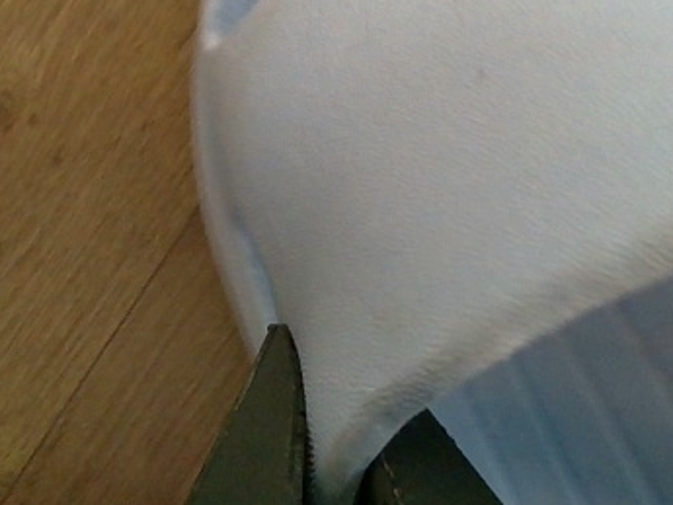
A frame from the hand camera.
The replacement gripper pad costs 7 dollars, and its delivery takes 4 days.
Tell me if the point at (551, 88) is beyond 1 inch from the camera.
yes
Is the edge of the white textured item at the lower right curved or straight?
It is curved.
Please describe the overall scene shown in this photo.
A close-up view shows a white, finely textured item between the dark fingers of a gripper. A pale blue, ridged area is visible at the lower right, and a brown wooden surface lies on the left.
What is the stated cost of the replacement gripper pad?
7 dollars
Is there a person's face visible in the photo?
No, there is not.
